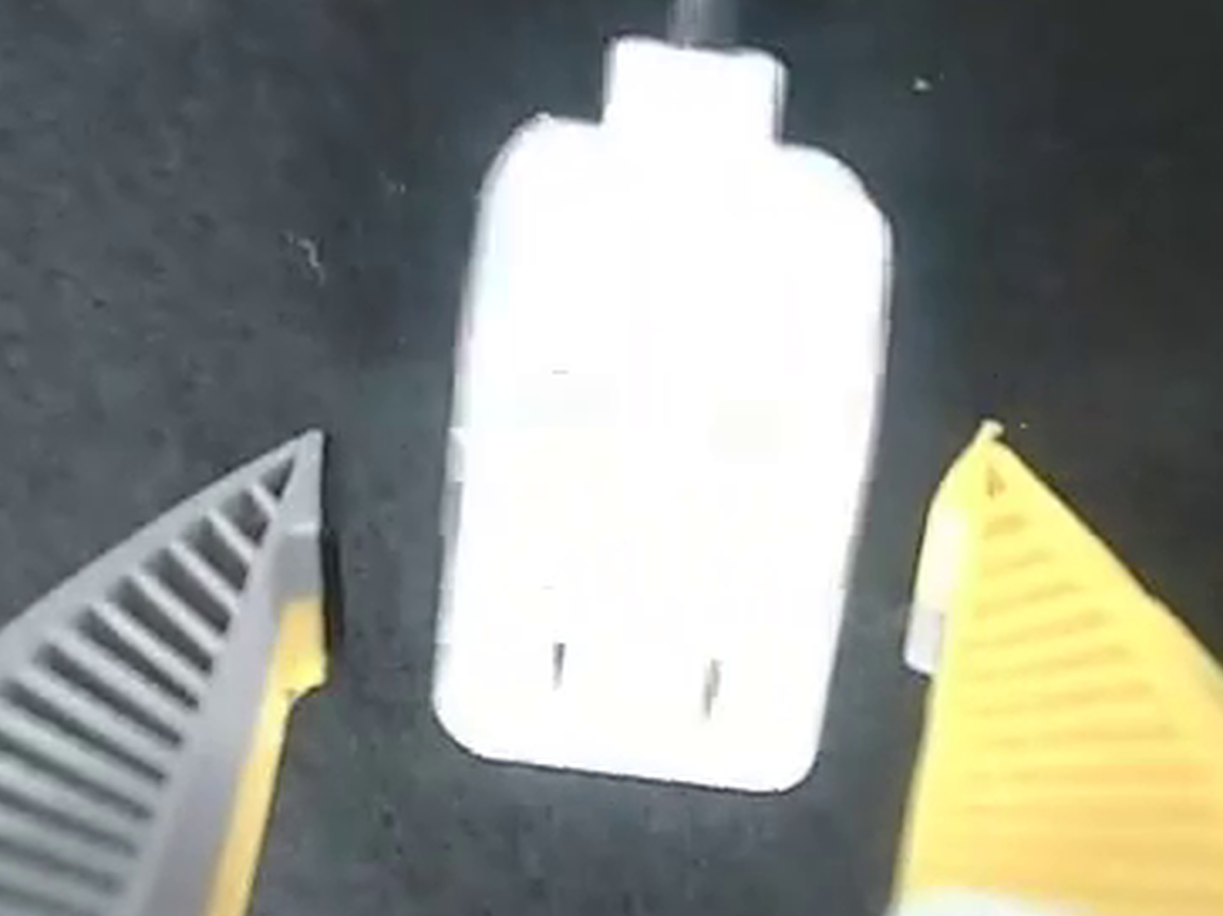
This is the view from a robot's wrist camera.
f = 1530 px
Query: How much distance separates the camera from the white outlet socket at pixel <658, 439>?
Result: 4.5 in
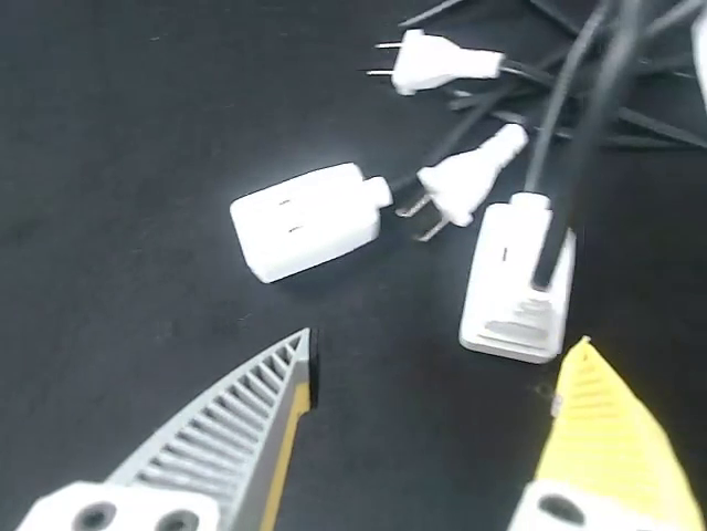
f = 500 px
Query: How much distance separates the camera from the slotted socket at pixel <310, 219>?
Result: 6.8 in
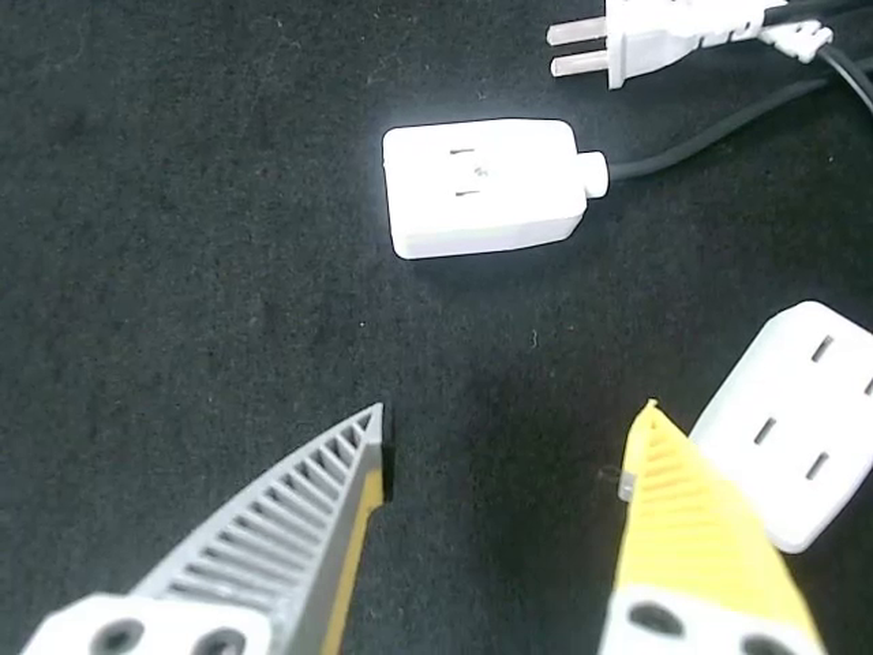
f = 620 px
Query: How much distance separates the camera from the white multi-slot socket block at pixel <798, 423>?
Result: 5.1 in
